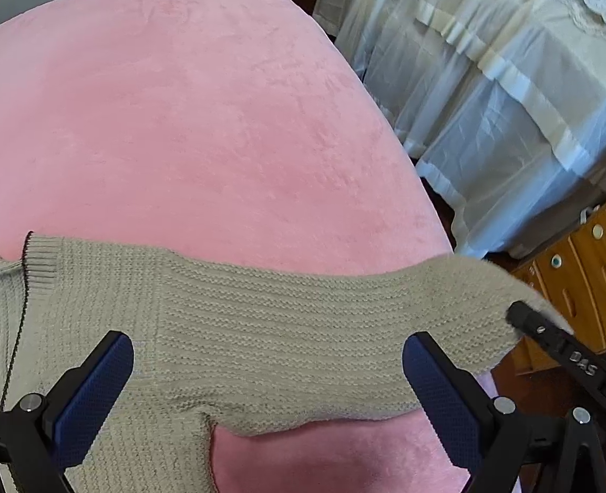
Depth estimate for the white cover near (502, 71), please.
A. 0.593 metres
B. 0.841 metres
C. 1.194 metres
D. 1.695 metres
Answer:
A.
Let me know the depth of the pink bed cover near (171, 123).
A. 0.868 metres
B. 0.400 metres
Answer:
B.
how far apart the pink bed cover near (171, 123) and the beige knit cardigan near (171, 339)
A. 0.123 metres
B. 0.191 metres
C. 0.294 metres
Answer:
C.
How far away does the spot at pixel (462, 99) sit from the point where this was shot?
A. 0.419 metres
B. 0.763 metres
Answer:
B.
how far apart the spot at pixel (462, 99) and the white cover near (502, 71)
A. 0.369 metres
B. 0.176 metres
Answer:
B.
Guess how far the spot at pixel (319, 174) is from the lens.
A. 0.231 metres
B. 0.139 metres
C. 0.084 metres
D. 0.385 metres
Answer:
D.
